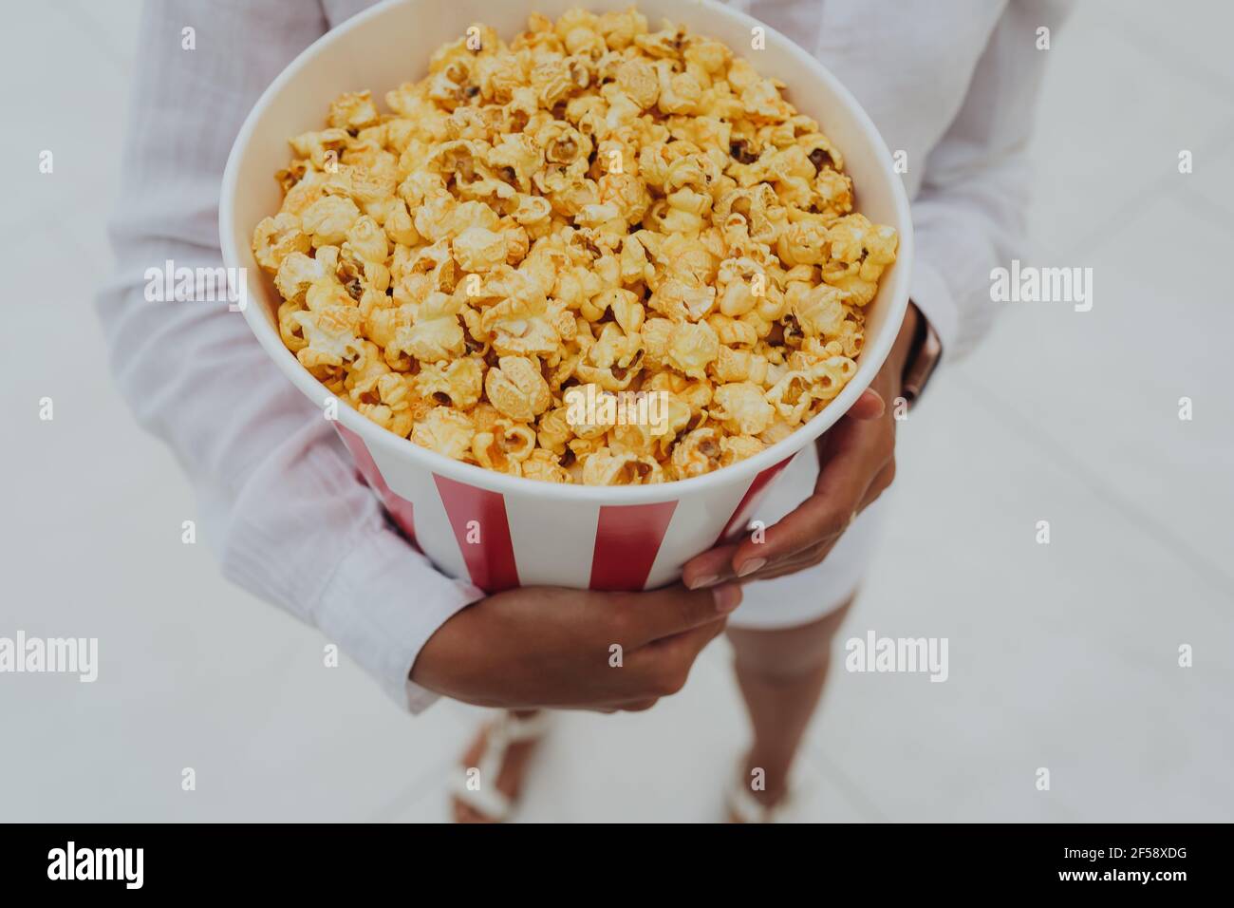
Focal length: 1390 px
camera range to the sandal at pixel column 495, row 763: 1.41 meters.
